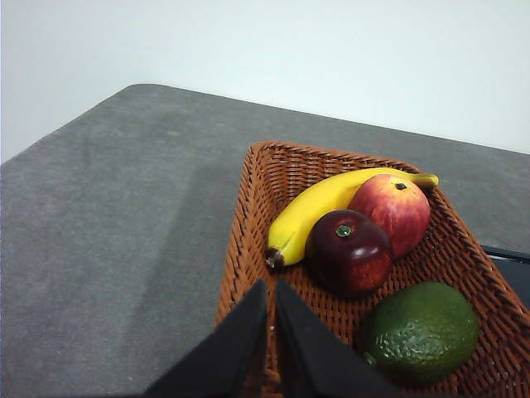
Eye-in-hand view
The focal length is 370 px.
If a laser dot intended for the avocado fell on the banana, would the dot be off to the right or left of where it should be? left
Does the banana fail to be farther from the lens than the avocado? no
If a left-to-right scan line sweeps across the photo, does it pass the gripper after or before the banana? before
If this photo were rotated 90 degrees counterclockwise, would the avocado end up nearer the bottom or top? top
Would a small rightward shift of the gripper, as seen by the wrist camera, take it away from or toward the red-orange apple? toward
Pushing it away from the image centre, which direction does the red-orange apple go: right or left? right
